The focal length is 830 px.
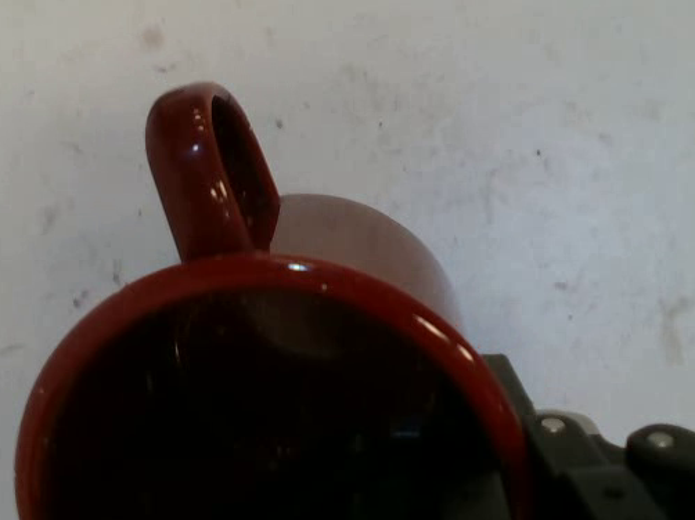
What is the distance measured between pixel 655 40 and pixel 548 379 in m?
0.118

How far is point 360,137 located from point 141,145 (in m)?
0.080

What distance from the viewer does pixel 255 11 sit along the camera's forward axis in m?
0.307

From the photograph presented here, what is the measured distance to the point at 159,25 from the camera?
0.311 m

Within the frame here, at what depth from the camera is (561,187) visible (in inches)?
10.96

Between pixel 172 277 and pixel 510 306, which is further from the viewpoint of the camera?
pixel 510 306

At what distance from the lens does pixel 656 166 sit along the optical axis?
0.275m

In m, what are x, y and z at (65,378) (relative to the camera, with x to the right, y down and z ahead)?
(-0.047, 0.020, 0.139)

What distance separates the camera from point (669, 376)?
26.2 centimetres

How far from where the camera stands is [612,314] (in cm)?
26.8

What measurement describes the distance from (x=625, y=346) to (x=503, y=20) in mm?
118

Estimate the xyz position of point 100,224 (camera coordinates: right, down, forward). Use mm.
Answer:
(-89, -13, 299)

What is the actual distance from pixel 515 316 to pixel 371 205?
0.199 ft

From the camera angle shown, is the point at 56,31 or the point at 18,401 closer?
the point at 18,401

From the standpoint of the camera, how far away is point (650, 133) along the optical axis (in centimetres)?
27.8

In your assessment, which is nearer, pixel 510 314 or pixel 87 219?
pixel 510 314

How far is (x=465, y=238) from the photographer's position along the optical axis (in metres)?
0.280

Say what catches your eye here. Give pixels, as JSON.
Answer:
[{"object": "red mug", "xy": [280, 385]}]
